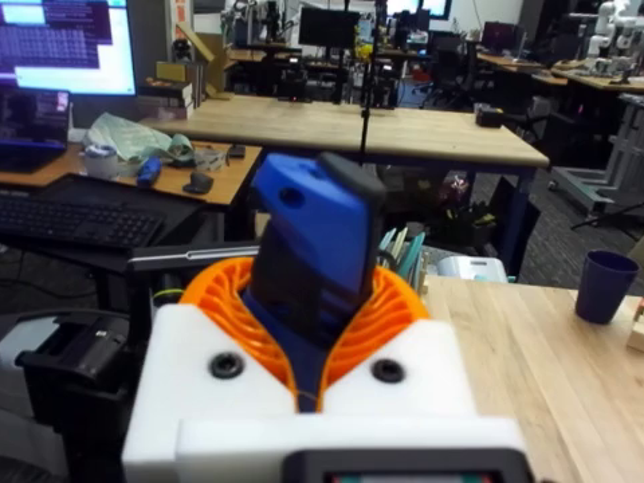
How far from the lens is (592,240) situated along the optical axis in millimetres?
2923

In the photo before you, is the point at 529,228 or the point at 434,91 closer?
the point at 529,228

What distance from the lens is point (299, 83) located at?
2600mm

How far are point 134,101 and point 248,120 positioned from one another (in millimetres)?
482

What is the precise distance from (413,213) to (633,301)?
5.282 feet

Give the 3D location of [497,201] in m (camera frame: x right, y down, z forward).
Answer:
(0.799, -0.182, 2.296)

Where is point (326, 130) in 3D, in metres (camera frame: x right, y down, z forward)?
(0.018, -0.467, 2.066)

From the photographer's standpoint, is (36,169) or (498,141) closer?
(36,169)

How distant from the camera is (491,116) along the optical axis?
2.297 m

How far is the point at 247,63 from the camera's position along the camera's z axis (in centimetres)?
328.7

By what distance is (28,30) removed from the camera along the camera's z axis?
158.0 centimetres

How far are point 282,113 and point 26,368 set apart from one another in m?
2.120

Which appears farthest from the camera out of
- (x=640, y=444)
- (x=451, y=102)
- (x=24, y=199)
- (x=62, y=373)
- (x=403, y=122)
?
(x=451, y=102)

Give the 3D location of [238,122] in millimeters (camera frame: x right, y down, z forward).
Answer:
(-366, -518, 2114)

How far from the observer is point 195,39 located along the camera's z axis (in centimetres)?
245.7

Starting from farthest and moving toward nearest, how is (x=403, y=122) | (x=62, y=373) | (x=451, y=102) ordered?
(x=451, y=102), (x=403, y=122), (x=62, y=373)

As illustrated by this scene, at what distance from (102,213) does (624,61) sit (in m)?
3.766

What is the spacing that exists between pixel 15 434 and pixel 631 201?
3568mm

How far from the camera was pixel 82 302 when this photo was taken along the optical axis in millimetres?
2215

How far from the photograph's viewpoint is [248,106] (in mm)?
2405

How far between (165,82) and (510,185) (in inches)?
61.88

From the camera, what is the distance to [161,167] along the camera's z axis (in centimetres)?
152.1

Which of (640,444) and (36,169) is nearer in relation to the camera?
(640,444)
